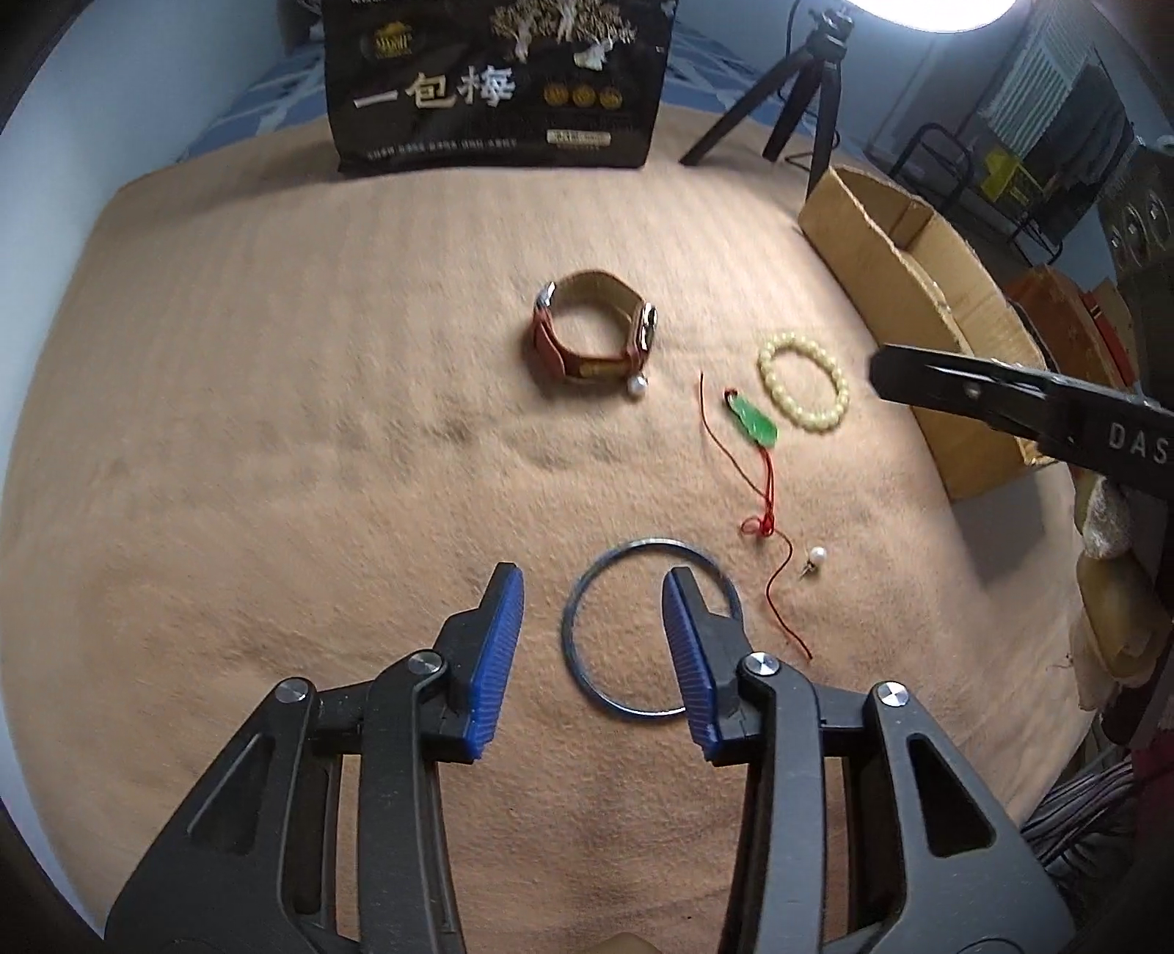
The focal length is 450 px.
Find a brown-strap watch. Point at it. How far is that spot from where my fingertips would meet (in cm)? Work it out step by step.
Where the fingertips would meet: pixel (587, 580), depth ≈ 13.1 cm
Brown-strap watch: pixel (596, 289), depth ≈ 21.9 cm
Ahead = object depth - fingertip depth = 21.9 - 13.1 = 8.8 cm
Right of the fingertips ≈ 0.5 cm
Down from the fingertips ≈ -12.3 cm
Distance = √(ahead² + right² + down²) = √(8.8² + 0.5² + (-12.3)²) = 15.1 cm
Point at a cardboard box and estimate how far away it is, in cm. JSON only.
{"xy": [919, 286], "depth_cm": 20.2}
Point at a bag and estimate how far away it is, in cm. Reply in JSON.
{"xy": [446, 104], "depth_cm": 22.7}
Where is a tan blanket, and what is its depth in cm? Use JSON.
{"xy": [287, 442], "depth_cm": 16.6}
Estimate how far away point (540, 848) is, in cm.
12.1
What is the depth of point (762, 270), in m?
0.267
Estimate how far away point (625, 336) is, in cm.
22.0
